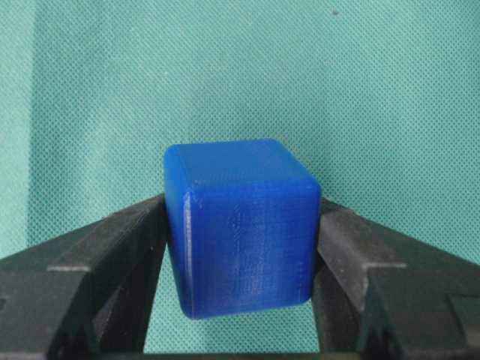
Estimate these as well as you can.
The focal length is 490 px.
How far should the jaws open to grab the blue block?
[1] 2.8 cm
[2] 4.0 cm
2
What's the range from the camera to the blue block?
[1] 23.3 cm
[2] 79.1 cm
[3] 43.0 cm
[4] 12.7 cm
4
